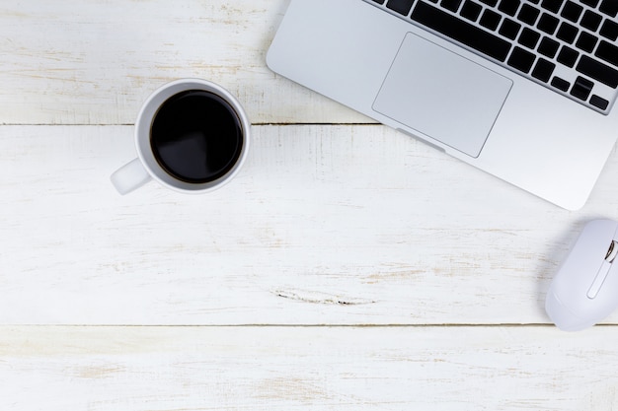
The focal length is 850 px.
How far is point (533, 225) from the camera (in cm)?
73.2
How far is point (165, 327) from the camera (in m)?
0.736
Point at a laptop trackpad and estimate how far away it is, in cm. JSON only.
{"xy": [442, 95], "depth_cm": 70.3}
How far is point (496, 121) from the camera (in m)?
0.701
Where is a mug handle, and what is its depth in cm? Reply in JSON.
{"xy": [129, 176], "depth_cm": 63.9}
